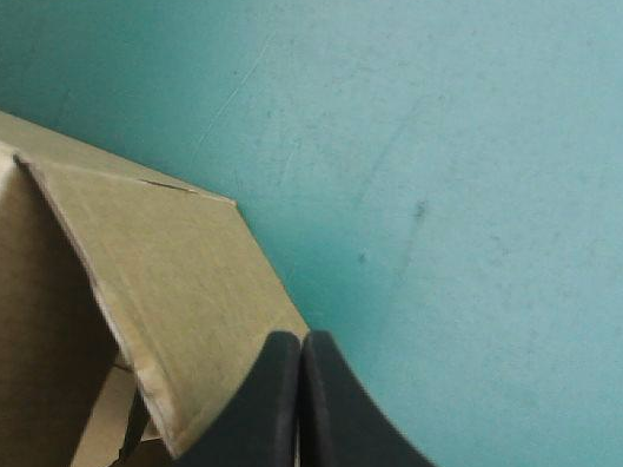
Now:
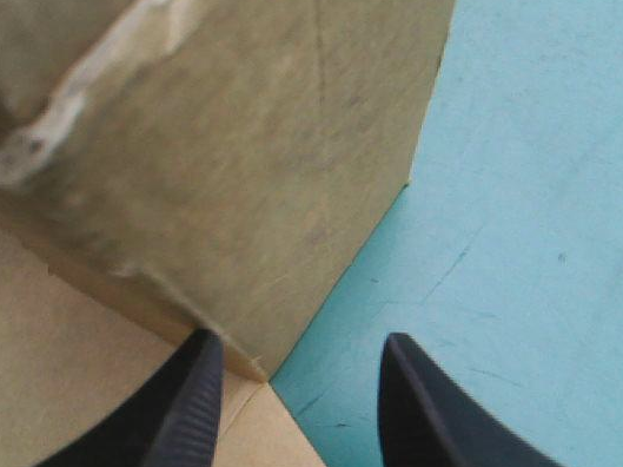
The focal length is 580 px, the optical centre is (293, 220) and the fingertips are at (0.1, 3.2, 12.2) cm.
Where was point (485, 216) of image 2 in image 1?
[304, 237]
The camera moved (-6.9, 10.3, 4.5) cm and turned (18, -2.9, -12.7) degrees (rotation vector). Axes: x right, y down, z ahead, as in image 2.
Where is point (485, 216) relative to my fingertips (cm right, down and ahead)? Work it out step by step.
Same point in image 1: (304, 237)
Lens distortion: small
With the camera's turn undone = (304, 237) rotated by (-18, 2.9, 12.7) degrees = (310, 432)
Disparity in y = 432 − 216 = 216 px
Pixels from centre = 432 − 220 = 212 px
Depth = (focal length × move down − pixels from centre × move ahead) ÷ disparity = (580 × 10.3 − 212 × 4.5) ÷ 216 = (5974 − 954) ÷ 216 = 5020 ÷ 216 = 23.2 cm
Right of the camera = (x − centre x) × depth ÷ focal length = (485 − 293) × 23.2 ÷ 580 = 7.7 cm
Down from the camera = (y − centre y) × depth ÷ focal length = (216 − 220) × 23.2 ÷ 580 = -0.2 cm
From the fingertips = (right, down, depth) − fingertips = (7.7, -0.2, 23.2) − (0.1, 3.2, 12.2) = (7.6, -3.4, 11.0) cm
Between the fingers? no
